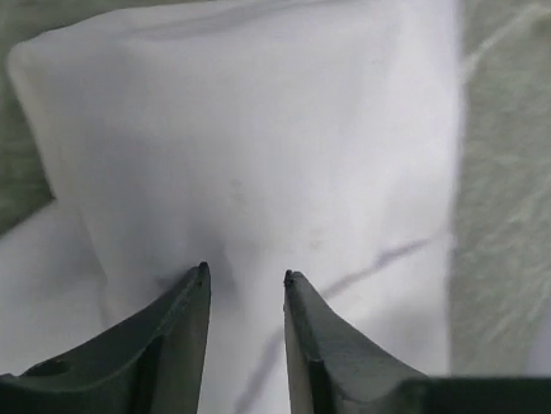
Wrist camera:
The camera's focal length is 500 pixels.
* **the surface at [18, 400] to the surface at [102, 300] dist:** 0.146m
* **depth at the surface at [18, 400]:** 0.041m
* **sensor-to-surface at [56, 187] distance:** 0.168m
